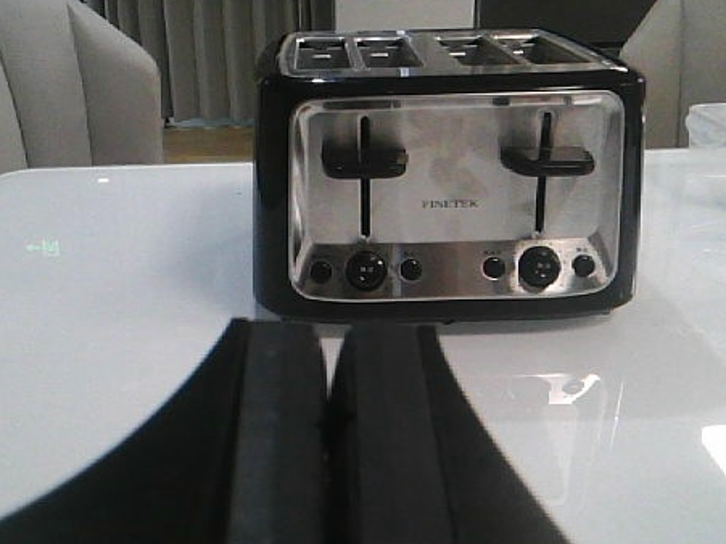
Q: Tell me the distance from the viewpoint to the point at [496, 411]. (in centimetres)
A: 45.9 cm
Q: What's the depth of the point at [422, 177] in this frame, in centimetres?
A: 50.3 cm
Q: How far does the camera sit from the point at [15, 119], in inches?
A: 58.1 in
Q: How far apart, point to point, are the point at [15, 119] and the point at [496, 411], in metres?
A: 1.312 m
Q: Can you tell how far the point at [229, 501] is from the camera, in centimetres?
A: 8.0 cm
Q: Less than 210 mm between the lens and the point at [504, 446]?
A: no
